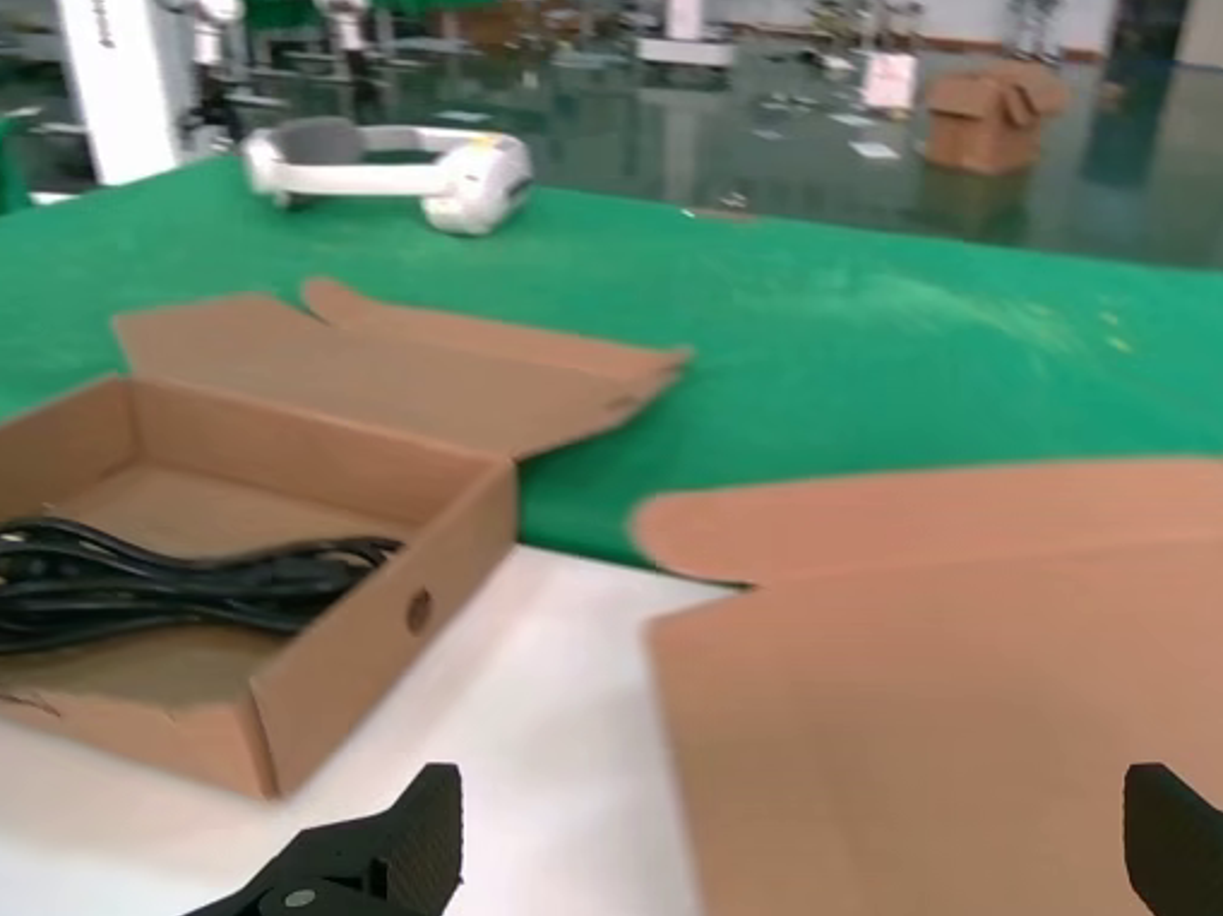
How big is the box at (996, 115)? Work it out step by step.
Actual size ≈ 39.3 cm
Endpoints: (992, 174), (1001, 62)
Size in the image = √((1001 − 992)² + (174 − 62)²) = 112 px
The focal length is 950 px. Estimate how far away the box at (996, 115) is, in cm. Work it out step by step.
Depth = focal length × actual size ÷ size in the image = 950 × 39.3 ÷ 112 = 333.3 cm
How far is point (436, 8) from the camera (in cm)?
501.2
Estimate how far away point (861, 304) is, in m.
0.745
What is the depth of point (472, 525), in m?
0.423
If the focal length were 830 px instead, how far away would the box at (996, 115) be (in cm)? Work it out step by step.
Depth = focal length × actual size ÷ size in the image = 830 × 39.3 ÷ 112 = 291.2 cm
